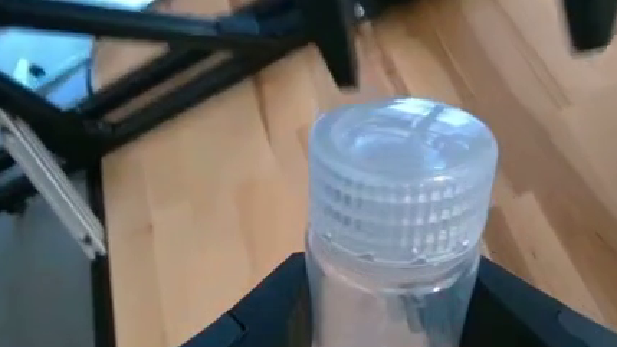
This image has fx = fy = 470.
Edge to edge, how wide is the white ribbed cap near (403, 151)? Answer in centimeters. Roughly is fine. 3 centimeters
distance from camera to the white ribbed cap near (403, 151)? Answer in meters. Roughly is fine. 0.08 meters
